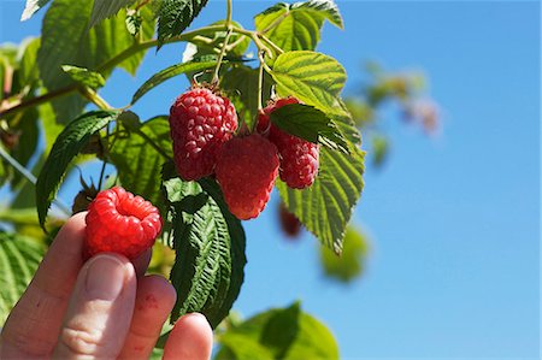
Looking at the raspberry at pixel column 200, row 130, how wide is it (cm)? Just the number.
1.7
How broad is the raspberry cluster at pixel column 237, row 153 (cm)? Just the number.
4.3
If you measured straight from the raspberry cluster at pixel column 237, row 153 to the green leaf at pixel column 204, row 248 with a ruler, what would you get (cm)? Just the number.
3.8
Camera-to-green leaf at pixel column 204, row 248 range (cm)? Just the number.
45.1
